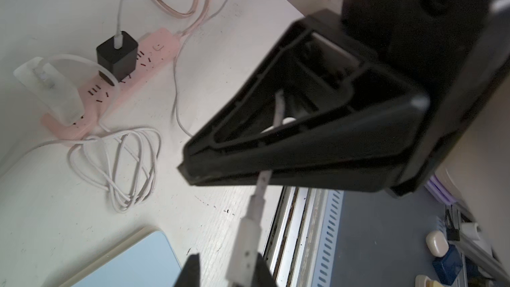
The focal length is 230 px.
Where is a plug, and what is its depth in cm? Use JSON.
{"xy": [117, 60], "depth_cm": 28.0}
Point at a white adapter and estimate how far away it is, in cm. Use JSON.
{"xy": [46, 82], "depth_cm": 23.4}
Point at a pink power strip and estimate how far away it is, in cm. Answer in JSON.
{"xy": [160, 46], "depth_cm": 36.8}
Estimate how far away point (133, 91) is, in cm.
34.5
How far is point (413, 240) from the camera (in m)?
0.541
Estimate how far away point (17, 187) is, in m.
0.266
